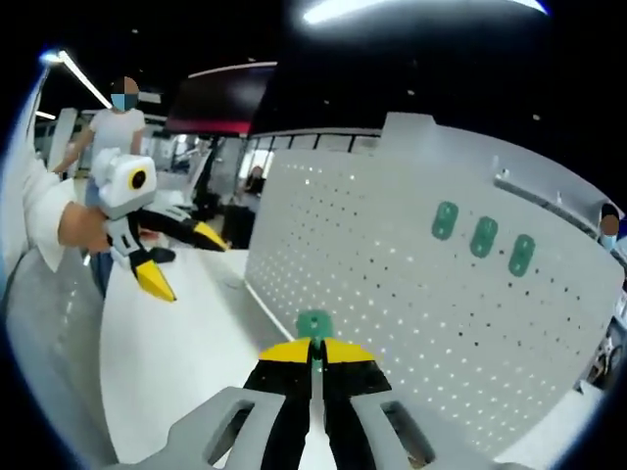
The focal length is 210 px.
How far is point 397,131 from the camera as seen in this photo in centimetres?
249.6

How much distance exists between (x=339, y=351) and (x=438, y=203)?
0.666ft

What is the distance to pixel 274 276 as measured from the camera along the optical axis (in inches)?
17.46

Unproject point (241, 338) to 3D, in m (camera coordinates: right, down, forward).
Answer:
(-0.148, 0.188, 0.355)

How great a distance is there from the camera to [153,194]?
0.200m

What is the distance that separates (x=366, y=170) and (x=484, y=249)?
19.4 cm

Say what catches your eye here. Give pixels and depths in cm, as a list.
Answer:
- white pegboard mounting plate (392,274): 25.3 cm
- green-headed hook assembly (313,322): 13.3 cm
- white table (167,352): 24.1 cm

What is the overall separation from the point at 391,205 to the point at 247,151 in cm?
607.1

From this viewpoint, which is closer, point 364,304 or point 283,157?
point 364,304

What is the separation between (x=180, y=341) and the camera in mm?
281

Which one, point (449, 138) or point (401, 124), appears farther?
point (401, 124)

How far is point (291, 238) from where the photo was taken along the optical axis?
0.406m

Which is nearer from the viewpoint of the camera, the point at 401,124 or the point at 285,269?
the point at 285,269

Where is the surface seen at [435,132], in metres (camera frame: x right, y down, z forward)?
(1.613, -1.499, 2.212)

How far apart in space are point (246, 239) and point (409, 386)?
2705 millimetres

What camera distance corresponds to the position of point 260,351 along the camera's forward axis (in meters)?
0.340

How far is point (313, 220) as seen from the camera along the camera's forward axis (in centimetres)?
36.4

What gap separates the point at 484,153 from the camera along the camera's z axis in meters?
1.763
